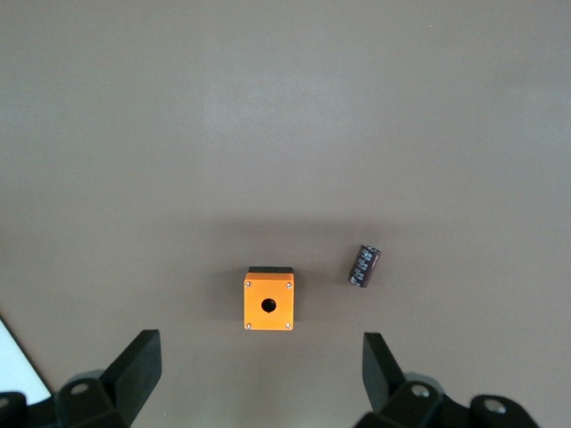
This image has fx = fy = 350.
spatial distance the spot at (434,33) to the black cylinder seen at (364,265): 0.354 m.
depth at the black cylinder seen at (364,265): 0.528 m.
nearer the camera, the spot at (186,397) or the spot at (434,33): The spot at (434,33).
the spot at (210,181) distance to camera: 0.532 m.
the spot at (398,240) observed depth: 0.547 m.
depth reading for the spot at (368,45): 0.497 m.
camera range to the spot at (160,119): 0.516 m.
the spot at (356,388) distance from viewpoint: 0.593 m.
